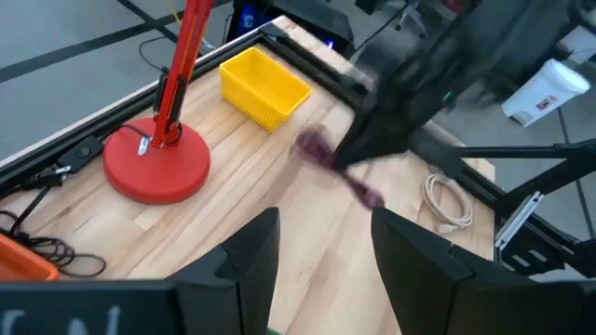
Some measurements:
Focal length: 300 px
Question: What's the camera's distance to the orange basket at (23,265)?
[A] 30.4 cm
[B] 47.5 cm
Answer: A

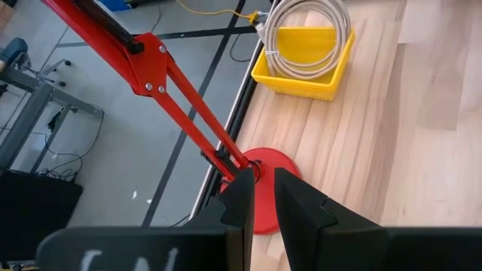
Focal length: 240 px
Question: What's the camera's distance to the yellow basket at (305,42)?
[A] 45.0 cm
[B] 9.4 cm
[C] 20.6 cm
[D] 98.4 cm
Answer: A

